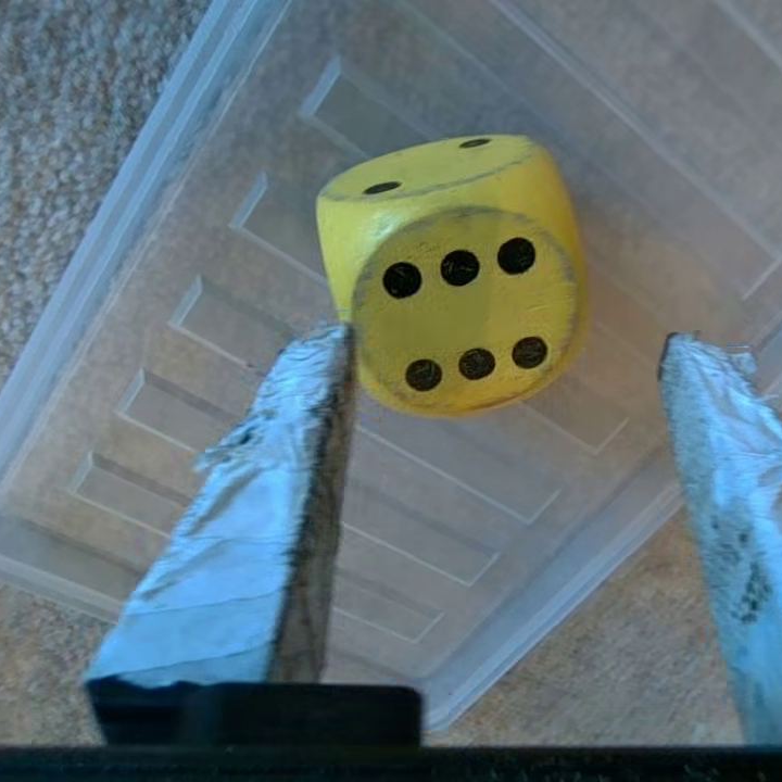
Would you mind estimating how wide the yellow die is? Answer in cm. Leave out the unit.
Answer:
4.9
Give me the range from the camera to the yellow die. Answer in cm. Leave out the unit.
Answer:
13.1
